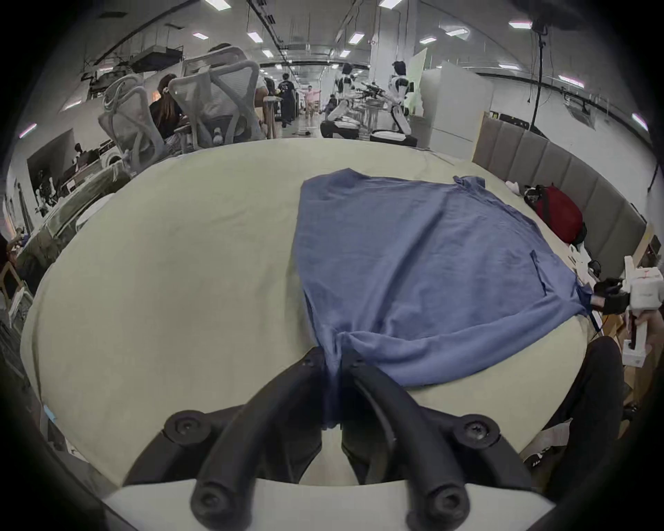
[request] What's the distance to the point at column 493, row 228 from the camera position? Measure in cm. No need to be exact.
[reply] 31 centimetres.
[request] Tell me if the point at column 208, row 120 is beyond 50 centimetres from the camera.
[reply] Yes.
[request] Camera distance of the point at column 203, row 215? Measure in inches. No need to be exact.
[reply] 12 inches.
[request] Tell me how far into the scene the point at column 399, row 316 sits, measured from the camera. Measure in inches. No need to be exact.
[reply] 7 inches.
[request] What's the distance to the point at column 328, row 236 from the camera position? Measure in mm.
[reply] 263 millimetres.
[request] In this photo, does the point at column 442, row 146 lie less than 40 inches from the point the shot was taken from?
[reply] No.
